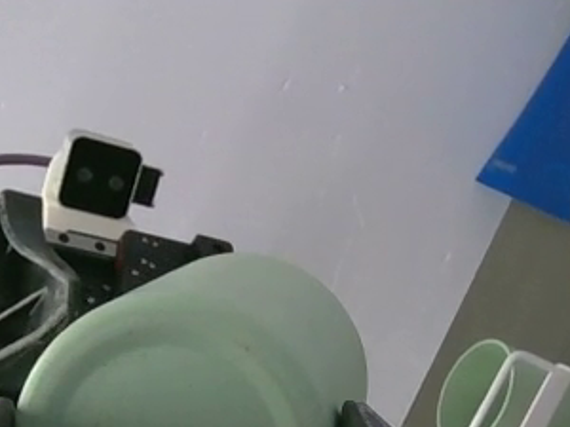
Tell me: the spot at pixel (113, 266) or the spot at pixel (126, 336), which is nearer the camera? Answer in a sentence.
The nearer one is the spot at pixel (126, 336).
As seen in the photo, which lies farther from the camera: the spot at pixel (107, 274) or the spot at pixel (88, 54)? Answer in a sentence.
The spot at pixel (88, 54) is the farther one.
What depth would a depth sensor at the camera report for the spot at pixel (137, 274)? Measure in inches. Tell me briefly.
Roughly 15.1 in.
